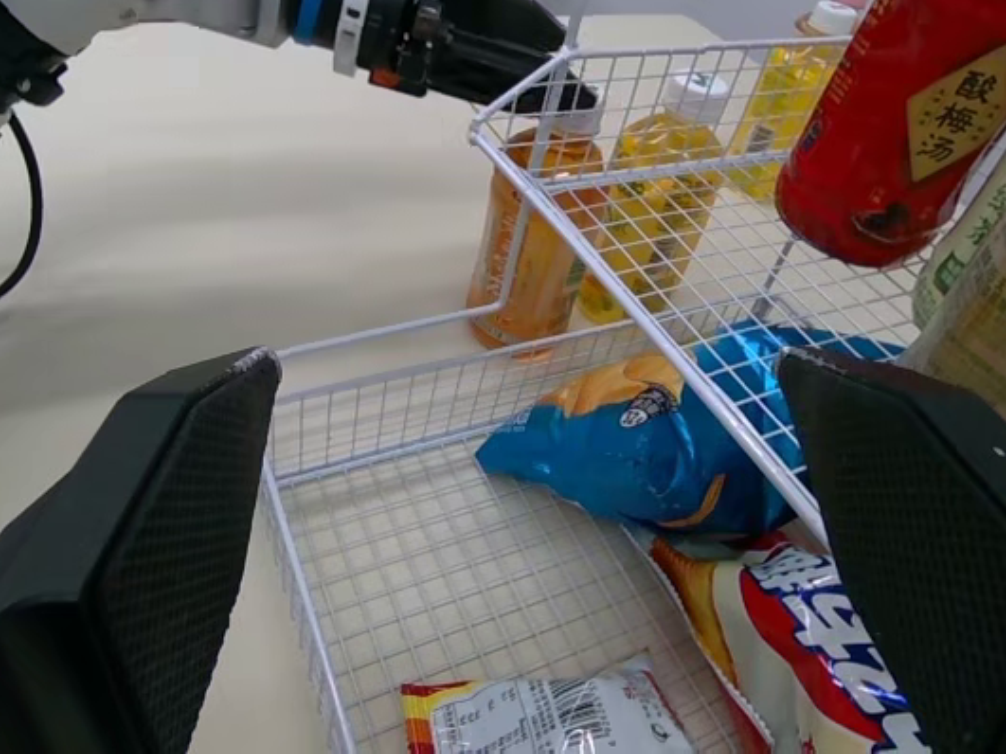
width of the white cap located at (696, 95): 0.030 m
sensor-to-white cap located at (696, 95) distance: 0.354 m
